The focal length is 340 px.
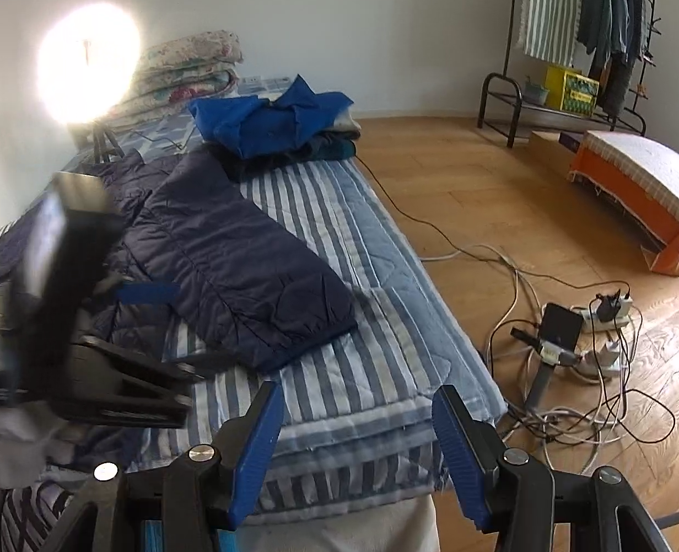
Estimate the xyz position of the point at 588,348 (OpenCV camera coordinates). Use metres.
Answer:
(0.626, 0.173, 0.674)

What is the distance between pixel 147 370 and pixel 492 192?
136.8 cm

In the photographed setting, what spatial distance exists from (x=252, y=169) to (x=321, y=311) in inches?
15.07

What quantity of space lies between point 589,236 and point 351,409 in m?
1.25

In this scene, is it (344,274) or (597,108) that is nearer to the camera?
(344,274)

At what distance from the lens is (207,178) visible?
54.4 cm

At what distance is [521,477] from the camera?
0.208 ft

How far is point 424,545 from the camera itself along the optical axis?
1.331 feet

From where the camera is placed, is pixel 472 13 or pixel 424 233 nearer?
pixel 424 233

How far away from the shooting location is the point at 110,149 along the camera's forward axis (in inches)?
29.07

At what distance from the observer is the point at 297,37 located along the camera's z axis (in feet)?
5.01

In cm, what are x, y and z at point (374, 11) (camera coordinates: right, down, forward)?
(17.9, -151.6, 150.3)

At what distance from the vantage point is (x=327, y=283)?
366 mm

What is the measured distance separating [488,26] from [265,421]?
2.50 meters

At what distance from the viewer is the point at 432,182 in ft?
4.24

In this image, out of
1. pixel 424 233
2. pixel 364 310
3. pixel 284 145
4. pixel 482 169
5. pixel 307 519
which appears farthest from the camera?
pixel 482 169

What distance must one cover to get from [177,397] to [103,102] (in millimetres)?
871

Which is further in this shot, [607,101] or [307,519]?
[607,101]

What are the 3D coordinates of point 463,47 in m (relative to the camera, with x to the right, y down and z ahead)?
(0.777, -1.499, 1.736)

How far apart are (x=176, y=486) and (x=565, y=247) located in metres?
1.24

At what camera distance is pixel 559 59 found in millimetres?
1496

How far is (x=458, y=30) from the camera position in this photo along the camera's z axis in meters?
1.65

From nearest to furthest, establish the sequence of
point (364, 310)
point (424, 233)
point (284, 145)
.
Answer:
point (364, 310), point (284, 145), point (424, 233)
